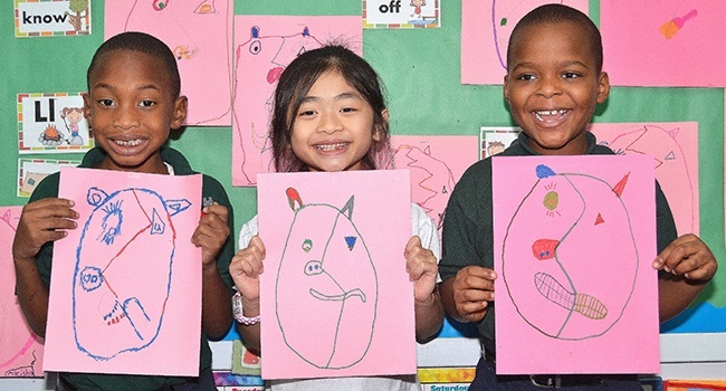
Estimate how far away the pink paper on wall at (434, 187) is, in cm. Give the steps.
Edge pixels: (439, 135), (439, 228)
Actual span ≈ 21.4 cm
Span in the image = 228 − 135 = 93 px
Focal length ≈ 780 px
Depth = focal length × actual span ÷ span in the image = 780 × 21.4 ÷ 93 = 179.5 cm
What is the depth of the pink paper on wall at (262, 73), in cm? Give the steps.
Edge pixels: (254, 16), (254, 186)
Actual span ≈ 38.8 cm
Span in the image = 186 − 16 = 170 px
Depth = focal length × actual span ÷ span in the image = 780 × 38.8 ÷ 170 = 178.0 cm
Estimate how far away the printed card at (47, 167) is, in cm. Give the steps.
Edge pixels: (17, 160), (80, 163)
Actual span ≈ 14.4 cm
Span in the image = √((80 − 17)² + (163 − 160)²) = 63 px
Depth = focal length × actual span ÷ span in the image = 780 × 14.4 ÷ 63 = 178.3 cm
